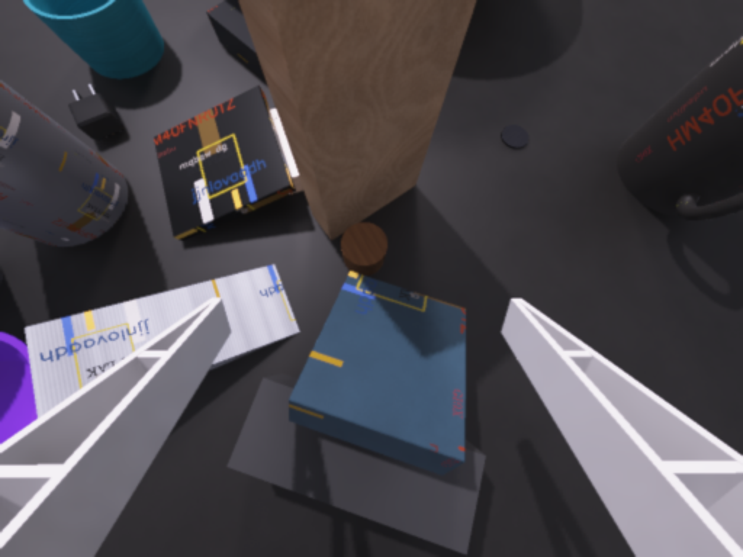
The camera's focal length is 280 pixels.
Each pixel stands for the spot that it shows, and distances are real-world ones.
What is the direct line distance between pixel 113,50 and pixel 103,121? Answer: 6.0 cm
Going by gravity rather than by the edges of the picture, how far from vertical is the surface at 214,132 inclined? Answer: 77°
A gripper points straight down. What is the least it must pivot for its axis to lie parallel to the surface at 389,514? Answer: 90°
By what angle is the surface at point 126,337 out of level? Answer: 19°
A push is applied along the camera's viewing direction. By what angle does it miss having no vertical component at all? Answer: 75°
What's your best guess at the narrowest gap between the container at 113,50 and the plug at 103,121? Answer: 1.9 cm
